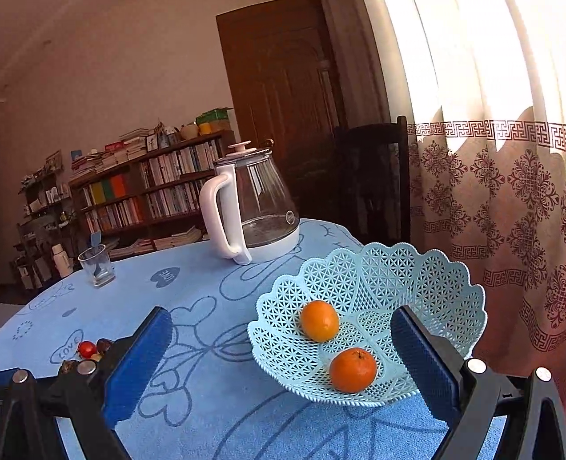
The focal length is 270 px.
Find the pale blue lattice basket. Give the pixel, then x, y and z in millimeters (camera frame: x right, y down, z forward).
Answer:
(429, 280), at (159, 54, 263)

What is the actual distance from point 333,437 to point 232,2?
2502 millimetres

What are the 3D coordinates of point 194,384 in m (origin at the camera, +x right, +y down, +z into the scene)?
(-0.088, 0.154, 0.231)

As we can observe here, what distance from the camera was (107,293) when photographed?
44.8cm

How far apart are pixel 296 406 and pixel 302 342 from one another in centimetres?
7.5

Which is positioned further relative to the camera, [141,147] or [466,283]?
[141,147]

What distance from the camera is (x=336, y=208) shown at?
6.837 feet

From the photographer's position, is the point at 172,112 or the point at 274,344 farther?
the point at 172,112

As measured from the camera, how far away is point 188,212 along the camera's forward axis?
6.595ft

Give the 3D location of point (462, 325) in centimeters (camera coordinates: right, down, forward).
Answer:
(15.7, 8.3, 19.1)

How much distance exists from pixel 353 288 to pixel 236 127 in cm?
189.5

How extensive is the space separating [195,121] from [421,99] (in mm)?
1590

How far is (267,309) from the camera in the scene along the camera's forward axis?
26.8 centimetres

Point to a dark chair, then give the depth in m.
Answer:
[371, 181], 1.238 m

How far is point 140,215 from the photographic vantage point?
2.066m

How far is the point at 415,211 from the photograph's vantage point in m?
1.108

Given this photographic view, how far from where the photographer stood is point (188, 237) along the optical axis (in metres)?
2.054

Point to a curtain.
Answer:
(527, 163)

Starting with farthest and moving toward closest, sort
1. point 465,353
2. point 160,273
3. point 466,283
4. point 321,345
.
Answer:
point 160,273 > point 321,345 > point 466,283 > point 465,353

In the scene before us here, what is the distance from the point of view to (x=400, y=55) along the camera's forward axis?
86.4 cm
